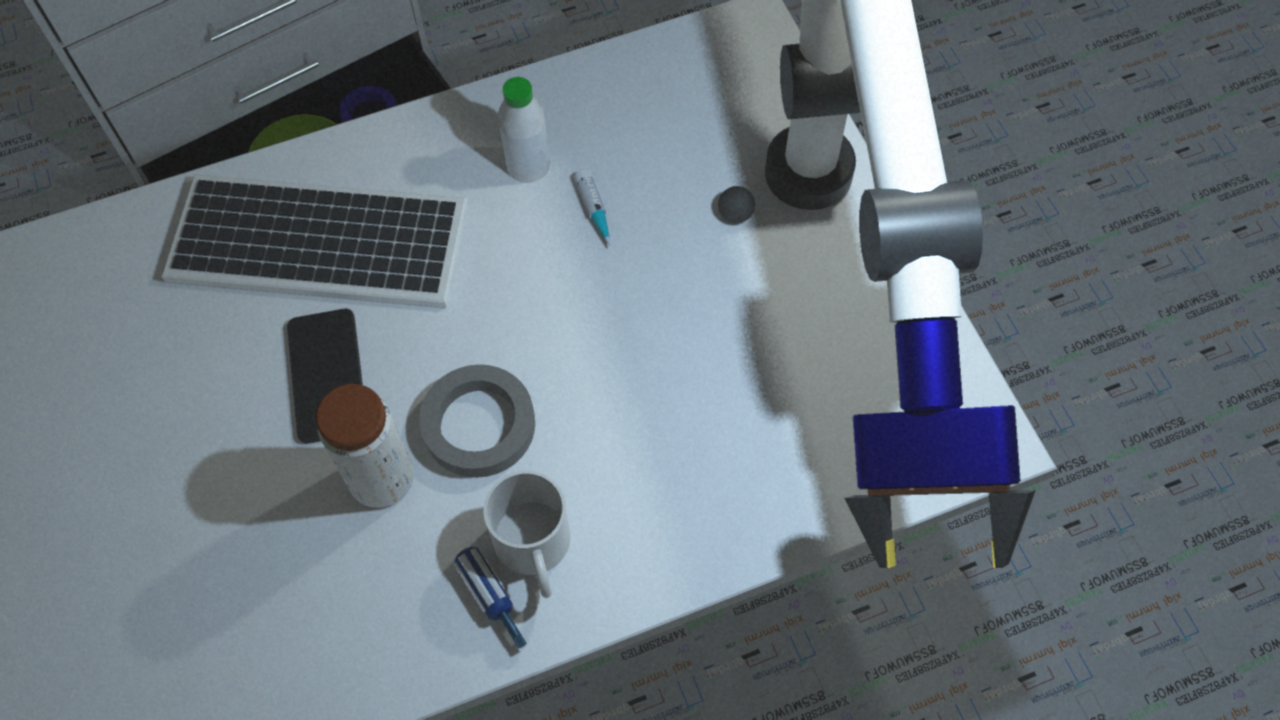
the bottle at 523,132 z distance from camera - 4.4 feet
the jar at 365,445 depth value - 3.7 feet
straight-line distance the phone at 321,363 to point 1050,132 - 5.7 feet
the phone at 321,363 or point 1212,378 in front - the phone at 321,363
camera range to point 1073,547 - 7.1 feet
estimated depth of point 395,328 - 4.4 feet
nearest pick (point 365,256, point 1050,132) - point 365,256
camera-to-point 312,581 distance - 4.0 feet
